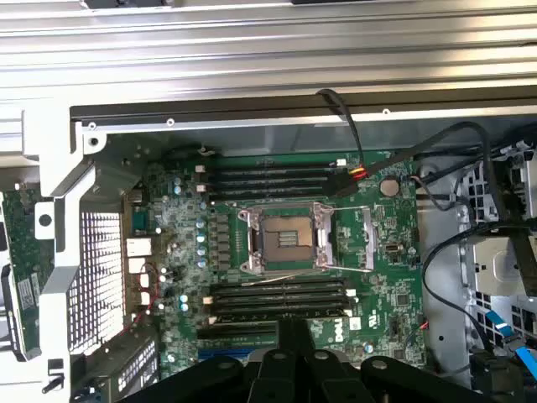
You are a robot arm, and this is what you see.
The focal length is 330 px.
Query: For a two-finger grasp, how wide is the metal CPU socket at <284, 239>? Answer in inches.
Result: Something like 3.3 inches.
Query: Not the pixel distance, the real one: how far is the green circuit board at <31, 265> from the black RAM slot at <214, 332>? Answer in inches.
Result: My estimate is 7.3 inches.
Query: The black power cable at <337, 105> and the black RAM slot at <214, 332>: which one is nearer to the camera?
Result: the black power cable
